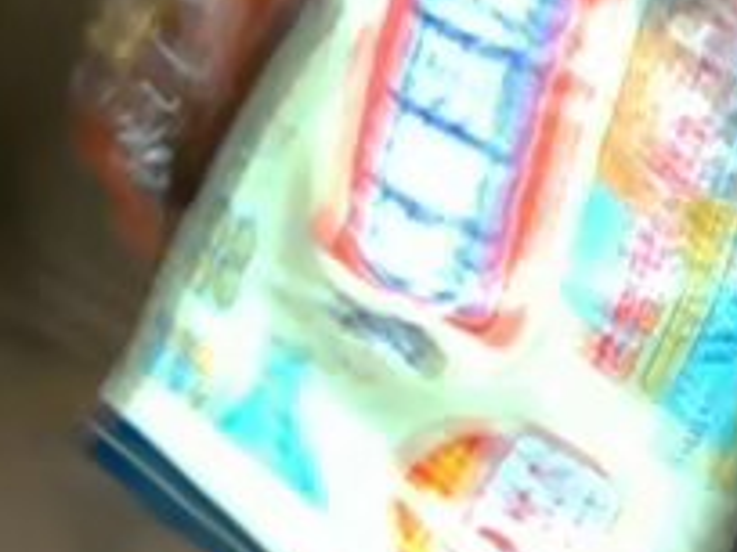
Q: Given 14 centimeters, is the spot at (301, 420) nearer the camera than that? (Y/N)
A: N
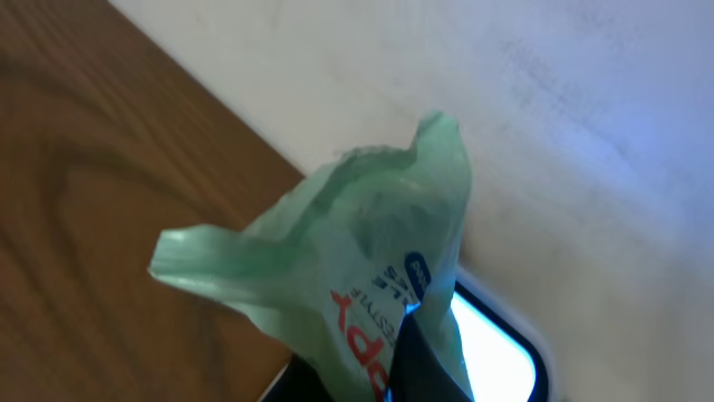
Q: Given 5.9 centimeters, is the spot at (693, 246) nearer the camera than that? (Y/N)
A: N
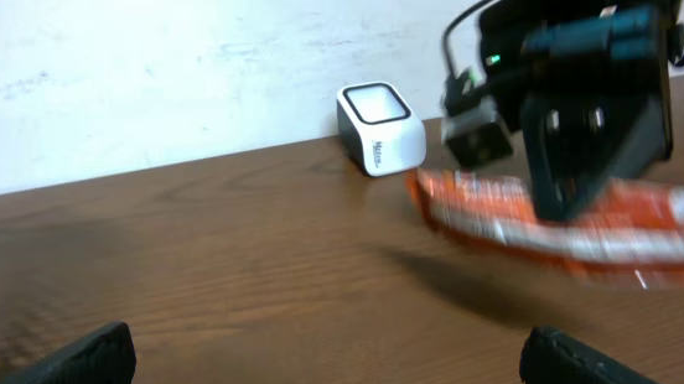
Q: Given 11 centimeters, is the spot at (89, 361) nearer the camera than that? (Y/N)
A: Y
